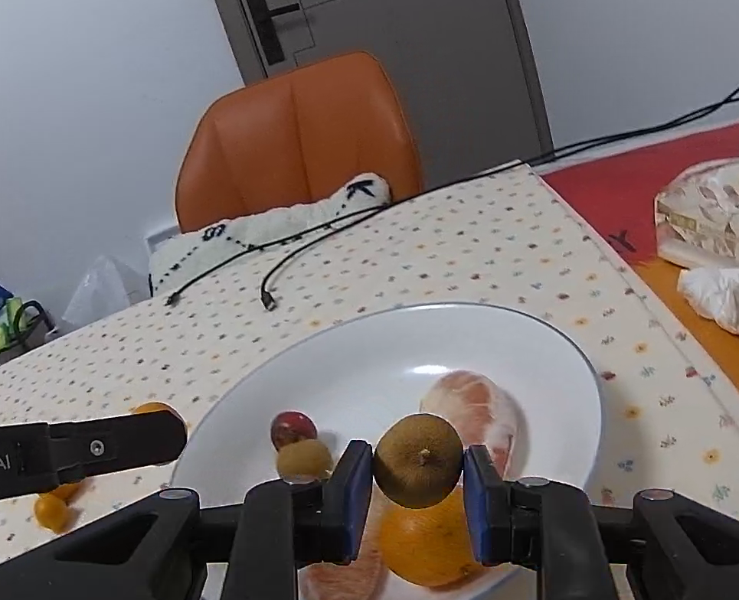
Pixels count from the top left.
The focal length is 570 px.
Determine whether the point at [721, 230] or the point at [463, 28] is closer to the camera. the point at [721, 230]
Determine whether the point at [645, 83] or the point at [14, 327] is closer to the camera. the point at [645, 83]
Determine whether the point at [623, 465] or the point at [196, 405] is closer to the camera. the point at [623, 465]
